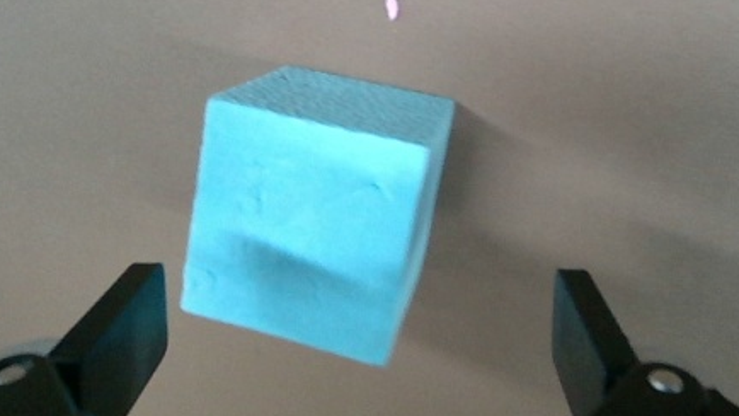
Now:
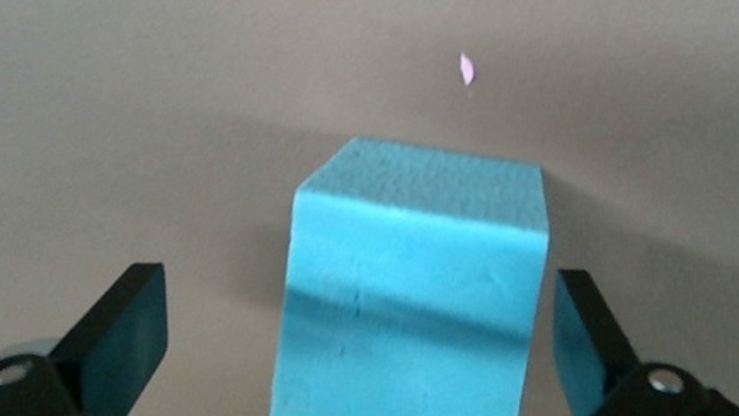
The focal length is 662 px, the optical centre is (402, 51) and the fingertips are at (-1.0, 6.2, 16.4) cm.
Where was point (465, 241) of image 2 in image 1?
[356, 151]
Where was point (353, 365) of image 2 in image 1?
[253, 259]
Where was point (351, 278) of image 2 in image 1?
[254, 179]
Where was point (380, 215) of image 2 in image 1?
[282, 124]
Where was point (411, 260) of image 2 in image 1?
[308, 165]
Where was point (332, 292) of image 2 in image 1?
[237, 191]
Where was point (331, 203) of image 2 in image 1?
[239, 111]
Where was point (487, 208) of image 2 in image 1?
[382, 125]
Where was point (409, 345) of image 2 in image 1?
[303, 243]
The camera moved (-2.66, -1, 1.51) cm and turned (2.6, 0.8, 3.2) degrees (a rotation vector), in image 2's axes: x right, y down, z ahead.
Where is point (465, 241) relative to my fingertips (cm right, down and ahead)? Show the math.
Match in image 1: (356, 151)
Lens distortion: small
With the camera's turn undone = (356, 151) rotated by (-2.6, -0.8, -3.2) degrees = (353, 185)
Shift in x = 353 - 465 = -112 px
Pixels from centre = 353 - 402 = -49 px
Depth = (focal length * move right - pixels from centre * move ahead) / shift = (662 * (-2.66) - (-49) * 1.51) / (-112) = (-1760.92 - (-73.99)) / (-112) = -1686.93 / (-112) = 15.1 cm
Right of the camera = (x - centre x) * depth / focal length = (465 - 402) * 15.1 / 662 = 1.4 cm
Down from the camera = (y - centre y) * depth / focal length = (241 - 51) * 15.1 / 662 = 4.3 cm
From the fingertips = (right, down, depth) - fingertips = (1.4, 4.3, 15.1) - (-1.0, 6.2, 16.4) = (2.4, -1.9, -1.3) cm
Is that point where the fingertips would close? no
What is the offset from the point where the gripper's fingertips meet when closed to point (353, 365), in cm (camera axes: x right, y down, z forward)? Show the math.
Match in image 1: (253, 259)
Lens distortion: small
With the camera's turn undone = (253, 259) rotated by (-2.6, -0.8, -3.2) degrees = (254, 302)
Shift in x = 254 - 353 = -99 px
Pixels from centre = 254 - 402 = -148 px
Depth = (focal length * move right - pixels from centre * move ahead) / shift = (662 * (-2.66) - (-148) * 1.51) / (-99) = (-1760.92 - (-223.48)) / (-99) = -1537.44 / (-99) = 15.5 cm
Right of the camera = (x - centre x) * depth / focal length = (353 - 402) * 15.5 / 662 = -1.1 cm
Down from the camera = (y - centre y) * depth / focal length = (365 - 51) * 15.5 / 662 = 7.4 cm
From the fingertips = (right, down, depth) - fingertips = (-1.1, 7.4, 15.5) - (-1.0, 6.2, 16.4) = (-0.1, 1.2, -0.9) cm
Is that point where the fingertips would close? maybe
